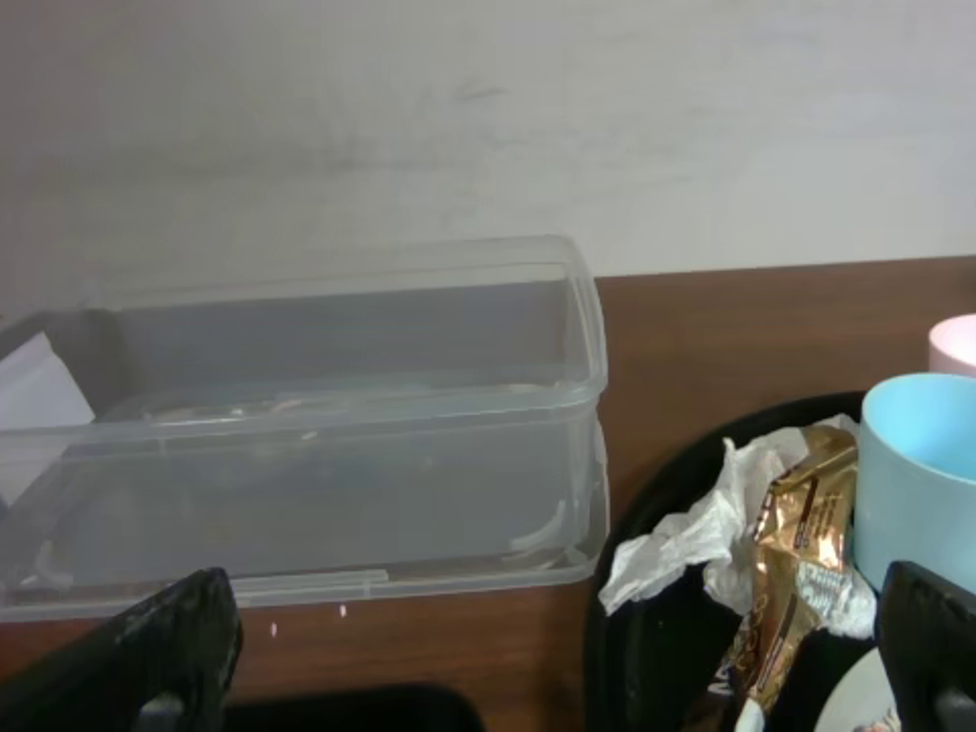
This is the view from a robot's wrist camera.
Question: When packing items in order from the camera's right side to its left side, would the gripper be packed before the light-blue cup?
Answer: no

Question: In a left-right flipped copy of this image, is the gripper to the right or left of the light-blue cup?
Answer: right

